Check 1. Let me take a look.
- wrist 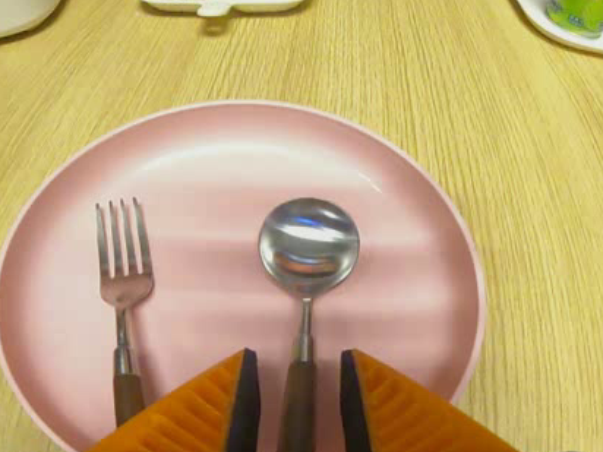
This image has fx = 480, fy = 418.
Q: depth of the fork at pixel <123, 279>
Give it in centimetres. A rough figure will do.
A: About 20 centimeters.
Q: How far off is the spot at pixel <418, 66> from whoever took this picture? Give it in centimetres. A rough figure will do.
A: About 31 centimeters.
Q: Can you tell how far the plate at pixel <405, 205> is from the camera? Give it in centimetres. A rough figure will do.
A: About 22 centimeters.
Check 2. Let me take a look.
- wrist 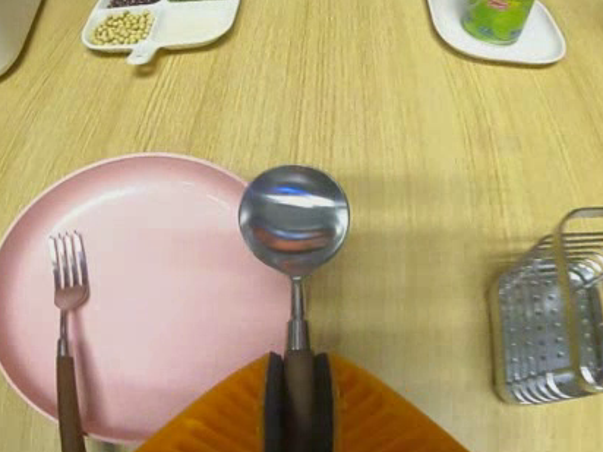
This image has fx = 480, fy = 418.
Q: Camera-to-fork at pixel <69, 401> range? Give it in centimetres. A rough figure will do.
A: About 21 centimeters.
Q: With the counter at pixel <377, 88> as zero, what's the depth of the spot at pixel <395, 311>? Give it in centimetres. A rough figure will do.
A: About -9 centimeters.
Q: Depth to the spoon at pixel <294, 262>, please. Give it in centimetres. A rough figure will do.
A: About 17 centimeters.
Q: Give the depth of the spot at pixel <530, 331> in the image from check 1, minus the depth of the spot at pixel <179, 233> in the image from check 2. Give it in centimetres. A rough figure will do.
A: -10 centimeters.
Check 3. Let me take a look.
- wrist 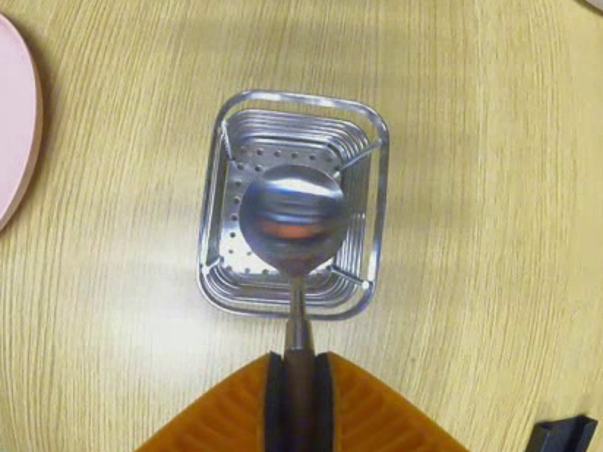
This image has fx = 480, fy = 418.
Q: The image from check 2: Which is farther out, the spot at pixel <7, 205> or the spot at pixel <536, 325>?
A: The spot at pixel <7, 205>.
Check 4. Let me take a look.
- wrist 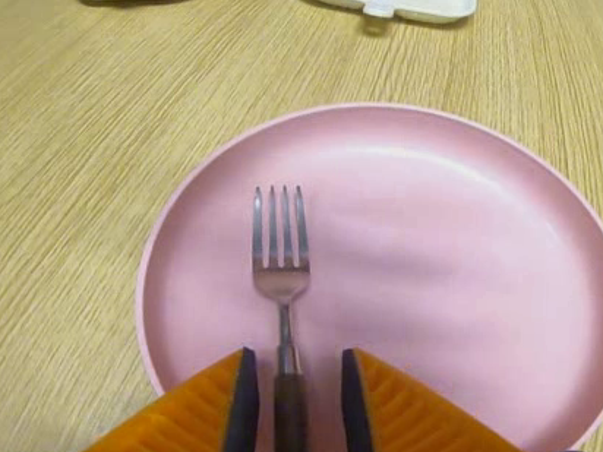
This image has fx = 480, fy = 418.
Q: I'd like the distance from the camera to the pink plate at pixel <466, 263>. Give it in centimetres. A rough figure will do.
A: About 20 centimeters.
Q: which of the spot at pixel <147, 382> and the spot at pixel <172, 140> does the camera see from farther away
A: The spot at pixel <172, 140>.
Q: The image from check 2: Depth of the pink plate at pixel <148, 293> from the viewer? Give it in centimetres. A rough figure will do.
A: About 28 centimeters.
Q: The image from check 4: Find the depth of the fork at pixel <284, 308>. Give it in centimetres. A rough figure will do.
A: About 19 centimeters.
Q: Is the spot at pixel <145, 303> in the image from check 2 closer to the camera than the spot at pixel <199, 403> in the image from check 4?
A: No.
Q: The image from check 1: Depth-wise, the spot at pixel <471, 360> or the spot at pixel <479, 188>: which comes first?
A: The spot at pixel <471, 360>.
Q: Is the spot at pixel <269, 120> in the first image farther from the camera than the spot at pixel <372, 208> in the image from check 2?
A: No.
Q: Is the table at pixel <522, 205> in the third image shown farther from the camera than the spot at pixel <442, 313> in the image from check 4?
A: Yes.
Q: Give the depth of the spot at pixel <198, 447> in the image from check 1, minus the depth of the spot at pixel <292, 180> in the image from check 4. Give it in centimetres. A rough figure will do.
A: -13 centimeters.
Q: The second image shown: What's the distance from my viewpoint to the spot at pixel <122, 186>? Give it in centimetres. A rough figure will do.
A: About 31 centimeters.
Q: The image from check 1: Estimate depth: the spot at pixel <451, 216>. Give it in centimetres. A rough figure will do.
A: About 20 centimeters.
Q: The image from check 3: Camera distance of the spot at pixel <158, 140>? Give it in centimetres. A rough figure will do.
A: About 28 centimeters.
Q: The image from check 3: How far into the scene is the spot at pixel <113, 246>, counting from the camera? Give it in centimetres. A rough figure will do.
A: About 28 centimeters.
